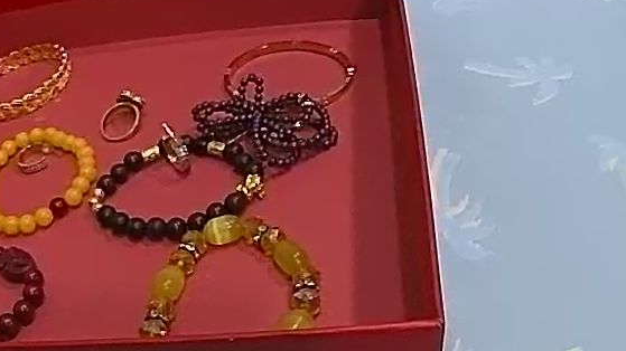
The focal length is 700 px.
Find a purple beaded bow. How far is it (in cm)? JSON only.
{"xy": [289, 126], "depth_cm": 27.5}
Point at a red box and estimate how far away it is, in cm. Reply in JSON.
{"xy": [152, 26], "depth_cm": 34.0}
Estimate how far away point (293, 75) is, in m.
0.31
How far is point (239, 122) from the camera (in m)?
0.28
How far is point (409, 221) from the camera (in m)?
0.23
